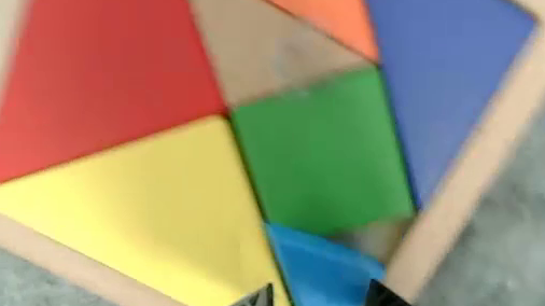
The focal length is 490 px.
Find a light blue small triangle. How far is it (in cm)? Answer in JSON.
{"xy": [324, 282], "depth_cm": 13.3}
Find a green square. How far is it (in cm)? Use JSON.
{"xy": [322, 152], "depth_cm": 12.4}
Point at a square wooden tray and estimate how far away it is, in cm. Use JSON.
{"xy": [489, 152], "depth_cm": 12.3}
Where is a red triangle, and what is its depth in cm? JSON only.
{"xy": [100, 66], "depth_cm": 11.9}
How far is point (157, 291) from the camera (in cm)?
13.8
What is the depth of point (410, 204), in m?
0.128
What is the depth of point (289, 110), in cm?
12.1
